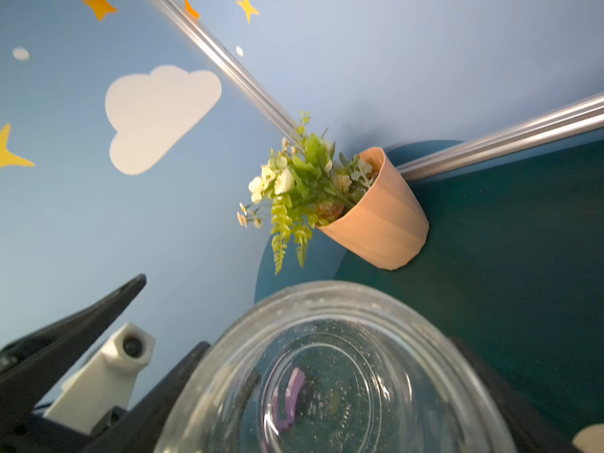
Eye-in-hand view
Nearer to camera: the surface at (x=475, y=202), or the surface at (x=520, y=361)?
The surface at (x=520, y=361)
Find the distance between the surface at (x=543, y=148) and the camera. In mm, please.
391 millimeters
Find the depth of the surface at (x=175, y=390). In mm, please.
72 millimeters
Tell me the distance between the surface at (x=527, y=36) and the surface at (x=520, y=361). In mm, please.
384 millimeters
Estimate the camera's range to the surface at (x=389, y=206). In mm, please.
447 millimeters
